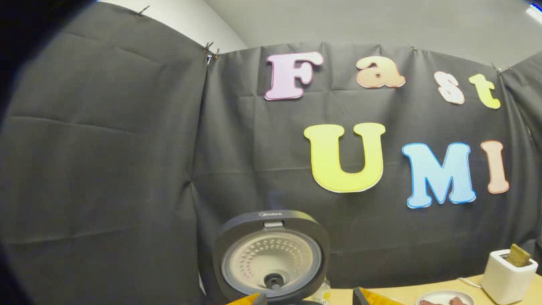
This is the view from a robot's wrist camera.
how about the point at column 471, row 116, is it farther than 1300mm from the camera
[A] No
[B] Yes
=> [A]
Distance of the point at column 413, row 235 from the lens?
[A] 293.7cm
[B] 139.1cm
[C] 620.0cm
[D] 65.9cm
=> [D]
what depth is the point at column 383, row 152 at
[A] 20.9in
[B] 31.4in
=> [B]
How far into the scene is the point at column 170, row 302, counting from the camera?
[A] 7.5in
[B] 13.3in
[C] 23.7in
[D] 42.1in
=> [C]
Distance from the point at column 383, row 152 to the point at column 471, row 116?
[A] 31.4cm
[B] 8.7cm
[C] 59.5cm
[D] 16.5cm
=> [C]
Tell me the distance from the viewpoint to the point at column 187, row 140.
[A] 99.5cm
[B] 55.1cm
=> [A]
